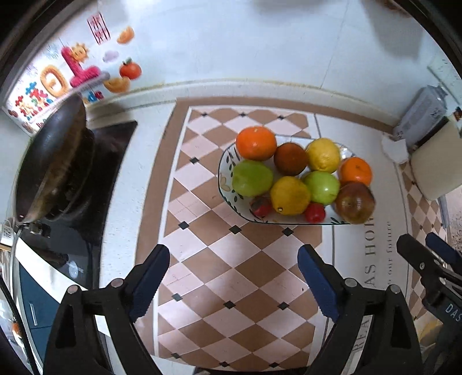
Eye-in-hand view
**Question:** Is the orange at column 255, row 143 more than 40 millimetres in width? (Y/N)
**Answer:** Y

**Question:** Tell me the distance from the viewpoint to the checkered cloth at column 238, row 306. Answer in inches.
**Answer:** Estimated at 9.2 inches.

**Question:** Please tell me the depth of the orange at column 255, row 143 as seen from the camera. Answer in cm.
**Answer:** 25.0 centimetres.

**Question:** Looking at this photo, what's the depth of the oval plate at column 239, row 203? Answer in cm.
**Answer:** Maybe 27.1 centimetres.

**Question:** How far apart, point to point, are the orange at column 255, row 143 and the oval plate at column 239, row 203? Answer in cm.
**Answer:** Around 9.4 centimetres, point to point.

